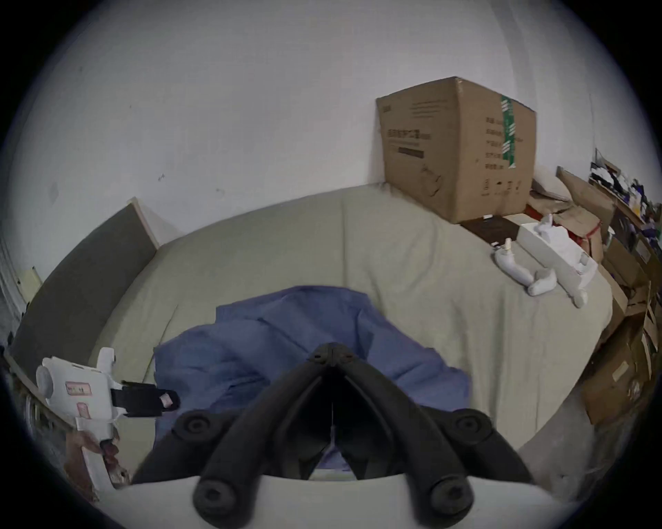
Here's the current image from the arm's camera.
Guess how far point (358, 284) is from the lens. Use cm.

About 42.2 centimetres.

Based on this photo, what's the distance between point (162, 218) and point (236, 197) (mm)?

About 524 millimetres.

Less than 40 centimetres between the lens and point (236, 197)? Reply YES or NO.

NO.

